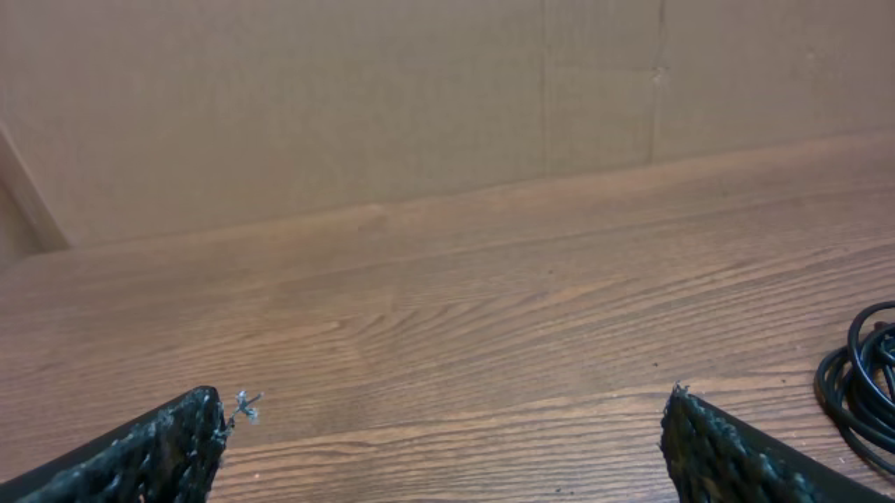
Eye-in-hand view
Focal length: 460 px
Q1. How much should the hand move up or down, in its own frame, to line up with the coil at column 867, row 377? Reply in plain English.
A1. In the gripper's own frame, the vertical correction needed to align with the coil at column 867, row 377 is 103 millimeters down.

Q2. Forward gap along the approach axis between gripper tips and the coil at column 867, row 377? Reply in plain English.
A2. The approach-axis offset between the TCP and the coil at column 867, row 377 is 126 millimeters.

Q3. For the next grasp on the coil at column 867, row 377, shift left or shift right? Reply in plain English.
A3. Relative to the gripper, the coil at column 867, row 377 is on the right.

